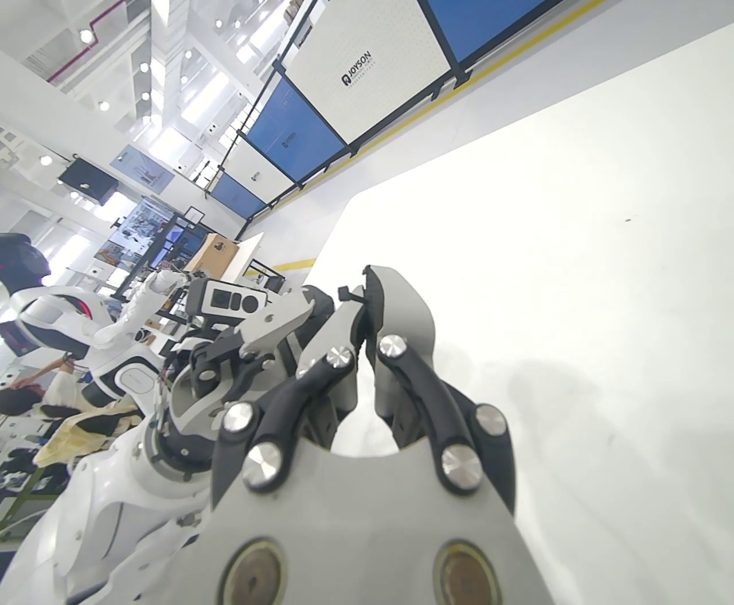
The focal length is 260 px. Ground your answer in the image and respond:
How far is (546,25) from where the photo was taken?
172.2 centimetres

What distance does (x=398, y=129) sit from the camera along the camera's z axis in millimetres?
2573

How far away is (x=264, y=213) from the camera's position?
188.97 inches

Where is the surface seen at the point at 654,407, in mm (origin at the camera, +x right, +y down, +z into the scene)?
(172, 80, 164)

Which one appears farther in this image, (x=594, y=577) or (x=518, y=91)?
(x=518, y=91)

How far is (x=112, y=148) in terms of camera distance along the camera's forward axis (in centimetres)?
365.8

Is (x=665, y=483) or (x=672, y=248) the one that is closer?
(x=665, y=483)

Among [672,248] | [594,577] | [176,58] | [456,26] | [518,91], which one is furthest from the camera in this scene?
[176,58]

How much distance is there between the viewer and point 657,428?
158mm

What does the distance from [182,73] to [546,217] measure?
610.7 centimetres

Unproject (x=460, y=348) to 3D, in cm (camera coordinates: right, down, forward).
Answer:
(8.0, 7.0, 27.4)

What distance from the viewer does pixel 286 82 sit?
2.649 m

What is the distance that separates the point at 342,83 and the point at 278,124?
106.7 cm

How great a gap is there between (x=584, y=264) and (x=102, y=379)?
1.583 metres

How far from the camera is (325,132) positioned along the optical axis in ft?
9.888

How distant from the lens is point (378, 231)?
519 mm

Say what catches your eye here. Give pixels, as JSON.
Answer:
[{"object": "black zip tie", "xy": [347, 294]}]

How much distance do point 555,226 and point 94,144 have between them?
5658 millimetres
